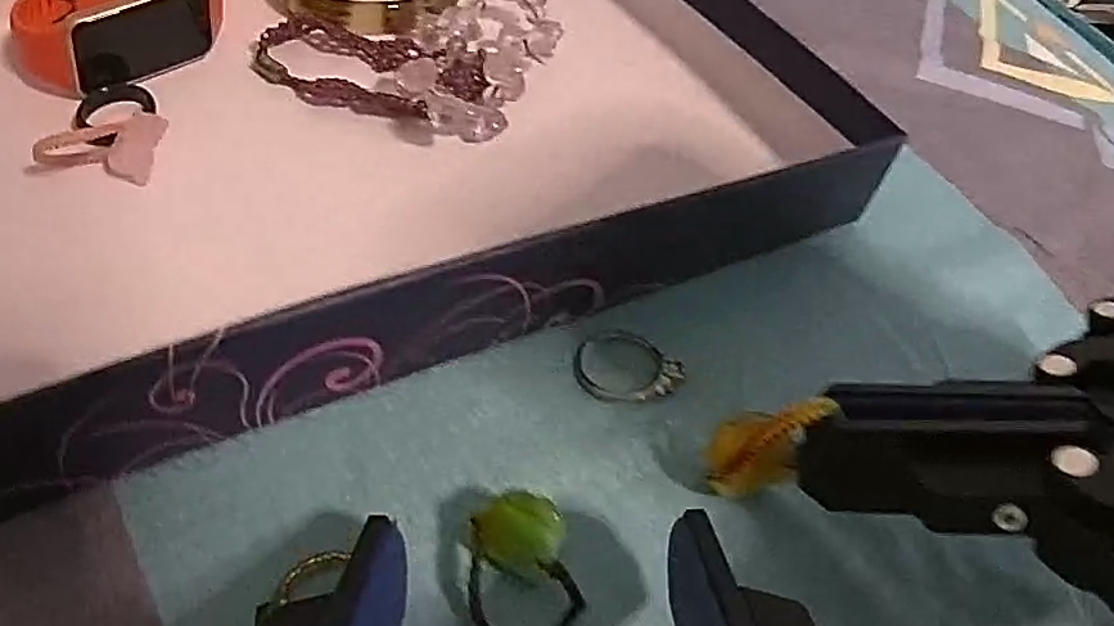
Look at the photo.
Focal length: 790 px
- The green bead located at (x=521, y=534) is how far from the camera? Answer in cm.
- 12.4cm.
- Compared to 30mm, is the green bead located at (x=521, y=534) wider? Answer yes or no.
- No.
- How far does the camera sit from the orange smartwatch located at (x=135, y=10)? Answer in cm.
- 17.6cm.
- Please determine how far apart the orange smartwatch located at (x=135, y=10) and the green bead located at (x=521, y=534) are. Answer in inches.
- 6.4in.
